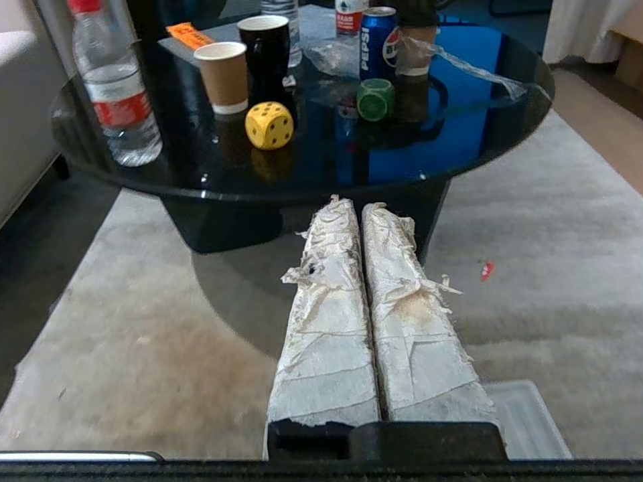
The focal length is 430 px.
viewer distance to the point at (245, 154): 60 cm
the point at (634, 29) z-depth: 165 cm
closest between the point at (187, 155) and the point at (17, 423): The point at (187, 155)
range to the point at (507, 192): 125 cm
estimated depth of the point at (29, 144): 110 cm
